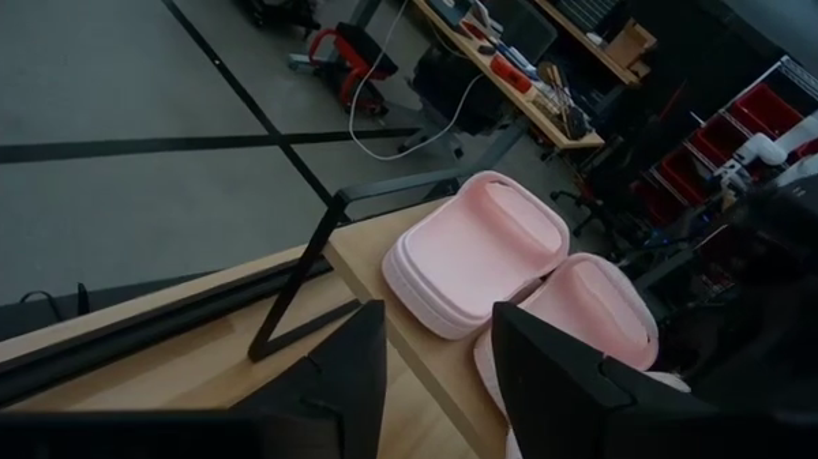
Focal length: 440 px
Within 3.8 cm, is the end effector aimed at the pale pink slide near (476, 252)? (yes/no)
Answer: no
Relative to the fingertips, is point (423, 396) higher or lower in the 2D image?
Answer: lower
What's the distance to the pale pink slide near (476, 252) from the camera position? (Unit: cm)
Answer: 32.3 cm
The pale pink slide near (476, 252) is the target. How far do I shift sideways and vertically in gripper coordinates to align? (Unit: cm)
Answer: right: 4.5 cm, down: 5.7 cm
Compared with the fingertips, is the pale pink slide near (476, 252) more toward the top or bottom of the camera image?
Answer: top
